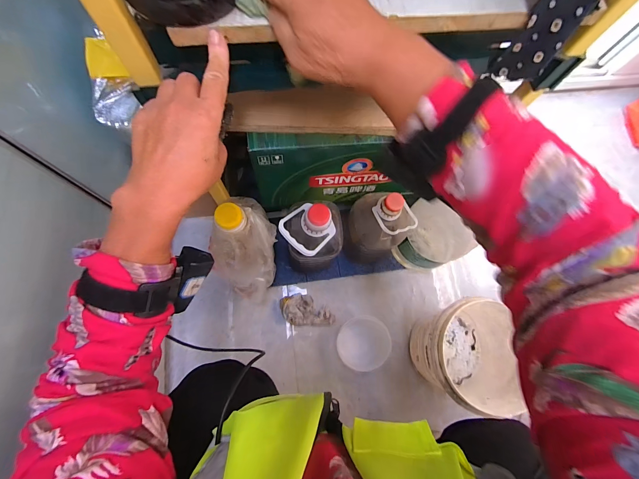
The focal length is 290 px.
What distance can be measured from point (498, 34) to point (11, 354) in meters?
0.605

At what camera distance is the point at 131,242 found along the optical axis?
9.48 inches

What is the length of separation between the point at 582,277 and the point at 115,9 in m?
0.382

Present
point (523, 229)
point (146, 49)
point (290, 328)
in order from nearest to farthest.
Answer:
point (523, 229)
point (146, 49)
point (290, 328)

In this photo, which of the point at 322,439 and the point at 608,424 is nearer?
the point at 608,424

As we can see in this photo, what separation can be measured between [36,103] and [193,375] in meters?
0.436

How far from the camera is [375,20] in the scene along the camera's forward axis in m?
0.205

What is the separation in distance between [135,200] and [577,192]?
0.312m

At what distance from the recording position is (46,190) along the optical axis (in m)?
0.341

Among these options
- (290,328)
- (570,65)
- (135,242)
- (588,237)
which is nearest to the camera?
(588,237)

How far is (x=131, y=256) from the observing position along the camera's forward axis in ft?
0.793

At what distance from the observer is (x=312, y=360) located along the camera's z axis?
70.3cm

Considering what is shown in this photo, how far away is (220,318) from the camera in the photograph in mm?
723

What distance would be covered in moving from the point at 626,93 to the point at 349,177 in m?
1.175

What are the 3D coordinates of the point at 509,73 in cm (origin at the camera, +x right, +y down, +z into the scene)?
(22.1, -19.4, 34.0)

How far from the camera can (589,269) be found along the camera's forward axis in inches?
6.94

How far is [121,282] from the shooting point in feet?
0.777

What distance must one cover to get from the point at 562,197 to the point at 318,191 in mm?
466

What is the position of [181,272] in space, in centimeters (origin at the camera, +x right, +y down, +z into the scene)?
(-14.0, 3.4, 29.7)

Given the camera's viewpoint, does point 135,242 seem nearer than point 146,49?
Yes

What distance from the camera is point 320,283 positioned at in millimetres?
771

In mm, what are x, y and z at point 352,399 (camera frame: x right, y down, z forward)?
(77, 369, 673)

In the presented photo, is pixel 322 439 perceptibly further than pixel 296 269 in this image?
No
